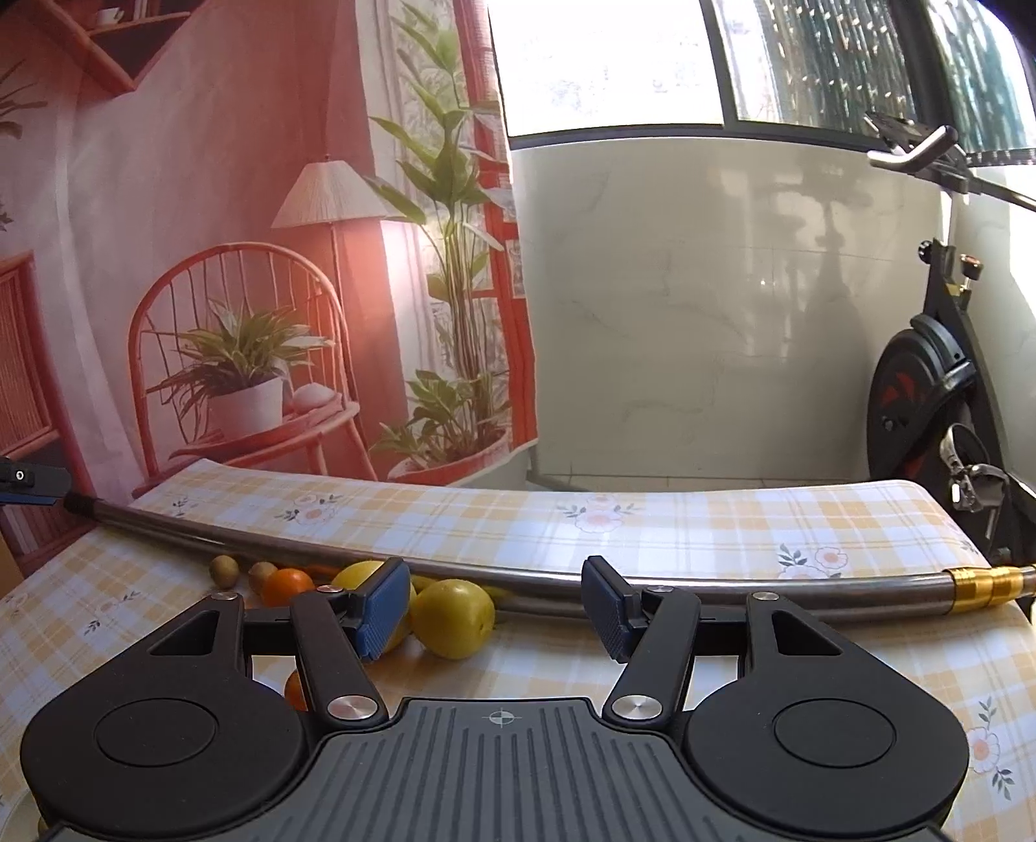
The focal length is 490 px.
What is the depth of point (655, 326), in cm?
122.4
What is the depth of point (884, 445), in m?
0.89
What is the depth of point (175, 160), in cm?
54.8
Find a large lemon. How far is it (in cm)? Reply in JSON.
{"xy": [451, 615], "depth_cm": 24.9}
